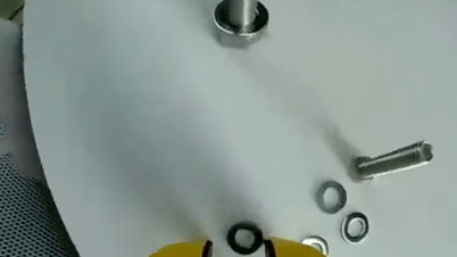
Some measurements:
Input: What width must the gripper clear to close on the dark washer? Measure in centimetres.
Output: About 1.9 cm
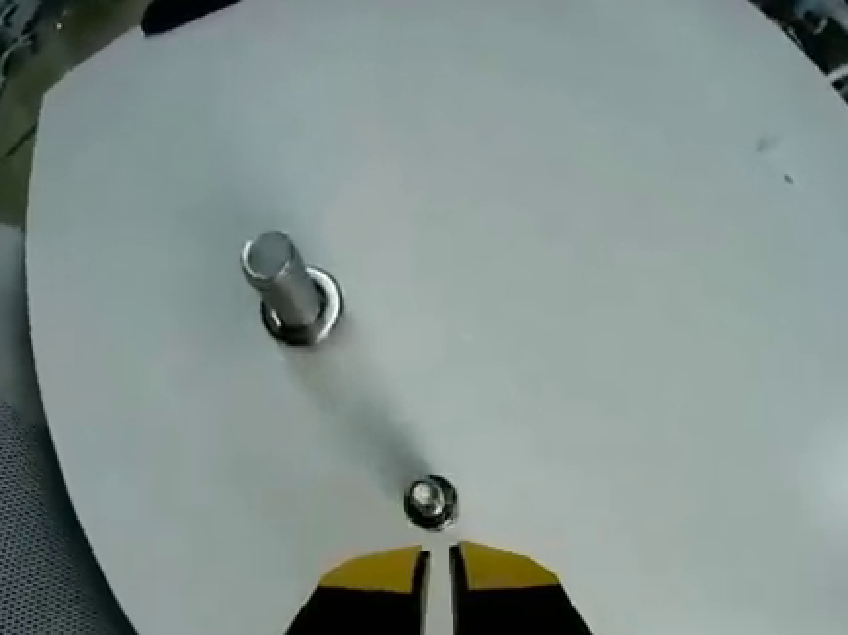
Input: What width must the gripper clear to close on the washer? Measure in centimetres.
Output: About 2.3 cm
